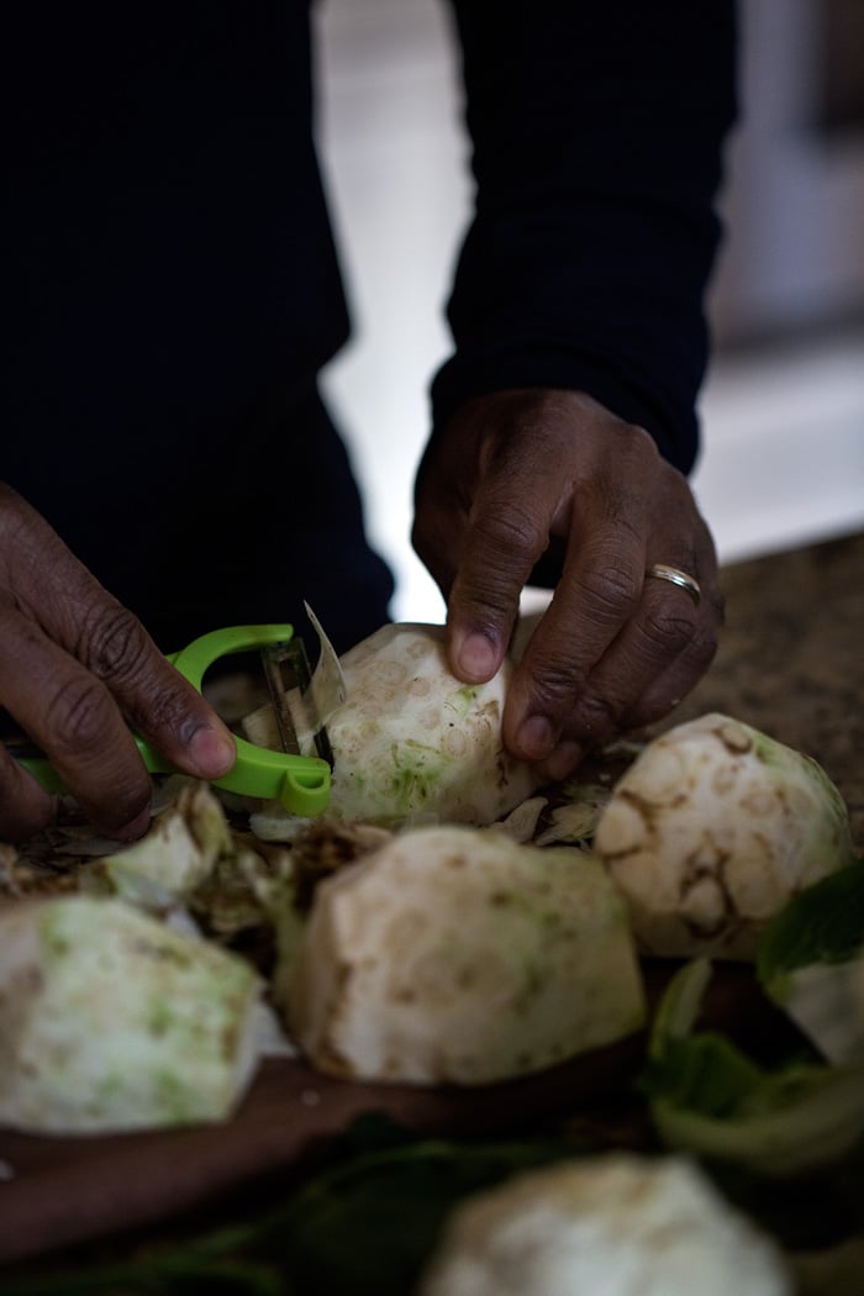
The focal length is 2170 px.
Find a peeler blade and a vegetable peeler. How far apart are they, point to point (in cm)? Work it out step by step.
Peeler blade: at (288, 695), depth ≈ 78.7 cm
Vegetable peeler: at (252, 759), depth ≈ 74.8 cm
Offset across the image ≈ 2.4 cm
Depth offset = 78.7 − 74.8 = 3.9 cm
Total distance = √(offset across the image² + depth offset²) = √(2.4² + 3.9²) = 4.6 cm
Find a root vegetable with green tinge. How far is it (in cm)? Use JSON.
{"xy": [461, 962], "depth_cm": 61.4}
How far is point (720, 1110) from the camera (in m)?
0.61
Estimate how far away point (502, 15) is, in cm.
100.8
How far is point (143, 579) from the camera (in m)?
0.99
